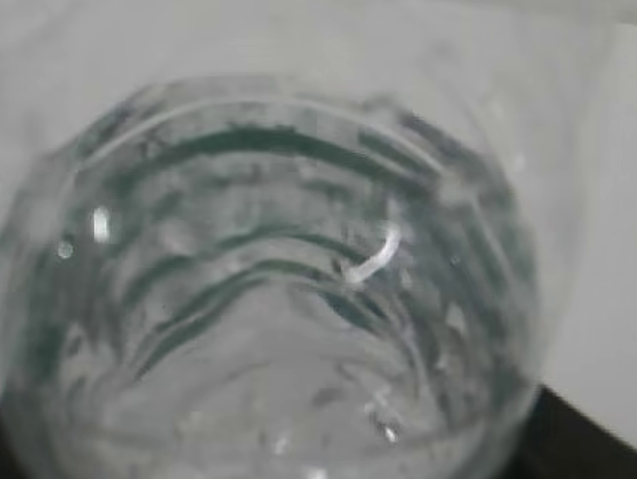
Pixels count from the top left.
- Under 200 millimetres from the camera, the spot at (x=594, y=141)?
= no
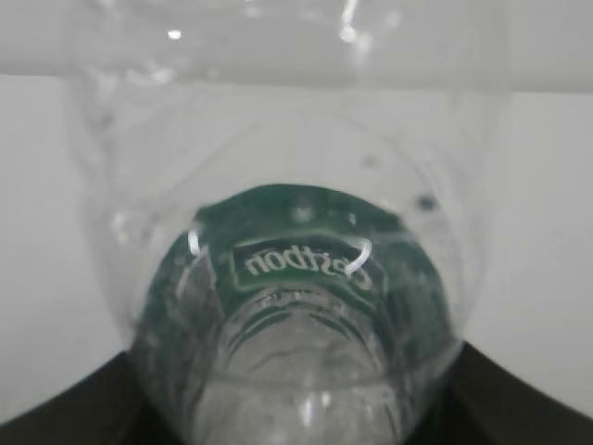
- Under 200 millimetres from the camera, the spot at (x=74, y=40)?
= no
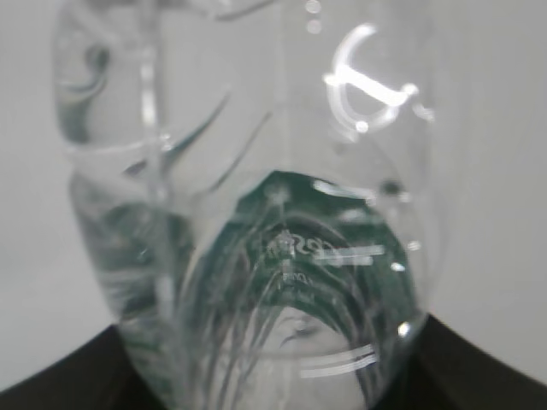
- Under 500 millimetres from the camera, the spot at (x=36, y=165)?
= yes
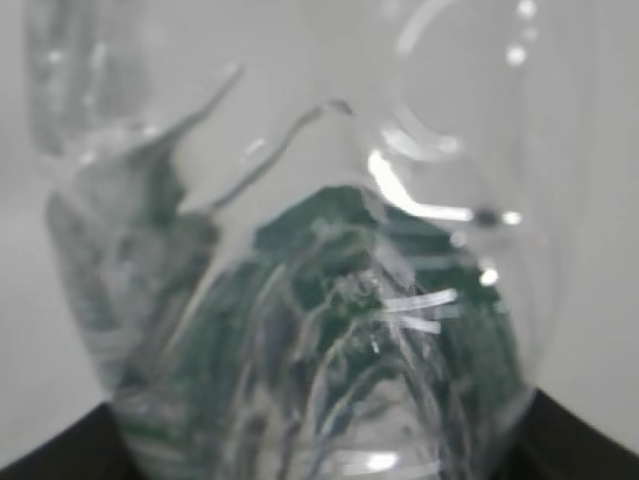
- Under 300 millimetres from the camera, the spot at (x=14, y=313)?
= yes
